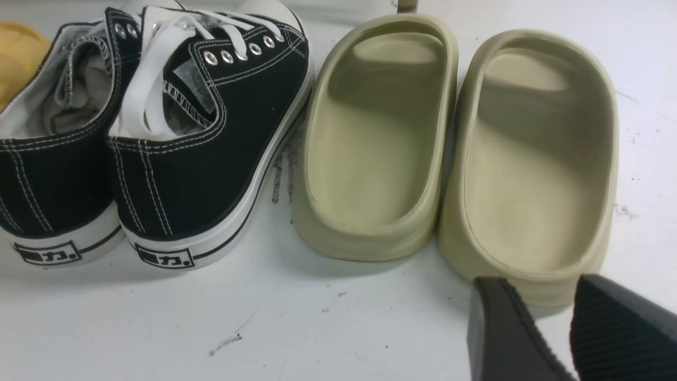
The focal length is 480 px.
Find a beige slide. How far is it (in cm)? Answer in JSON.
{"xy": [534, 158], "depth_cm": 35.5}
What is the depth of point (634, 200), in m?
0.35
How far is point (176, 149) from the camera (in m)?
0.28
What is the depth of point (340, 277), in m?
0.33
